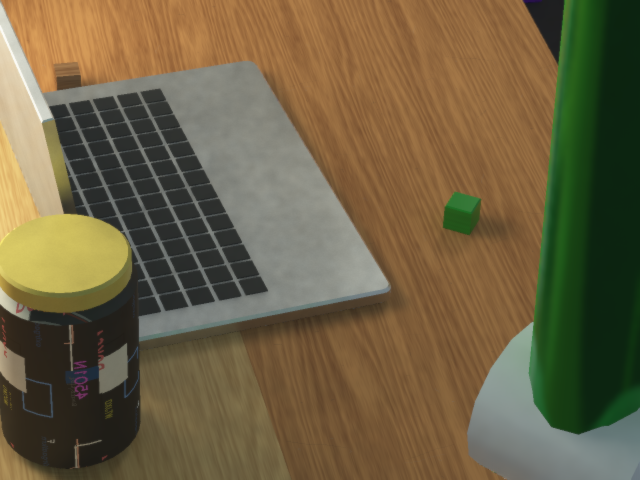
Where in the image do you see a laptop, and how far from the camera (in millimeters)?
[192, 194], 1495 millimeters

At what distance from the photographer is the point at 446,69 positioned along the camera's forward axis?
166.7cm

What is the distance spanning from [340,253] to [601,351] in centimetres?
44.5

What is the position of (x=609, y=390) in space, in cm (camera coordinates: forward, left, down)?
(103.8, -14.6, 7.6)

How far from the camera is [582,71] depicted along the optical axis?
92.9 centimetres

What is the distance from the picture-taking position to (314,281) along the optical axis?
4.656 feet

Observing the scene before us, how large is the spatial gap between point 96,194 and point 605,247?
591 millimetres

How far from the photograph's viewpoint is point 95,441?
1264mm

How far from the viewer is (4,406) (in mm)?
1270

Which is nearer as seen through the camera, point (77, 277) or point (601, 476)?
point (601, 476)

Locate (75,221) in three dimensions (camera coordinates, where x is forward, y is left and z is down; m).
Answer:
(1.249, 0.149, -0.011)

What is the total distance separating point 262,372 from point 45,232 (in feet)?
0.653

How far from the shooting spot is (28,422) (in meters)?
1.255

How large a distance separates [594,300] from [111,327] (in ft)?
1.109

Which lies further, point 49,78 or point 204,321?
point 49,78

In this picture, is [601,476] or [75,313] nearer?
[601,476]

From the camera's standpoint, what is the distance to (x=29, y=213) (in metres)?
1.489

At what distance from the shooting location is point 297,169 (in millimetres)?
1525
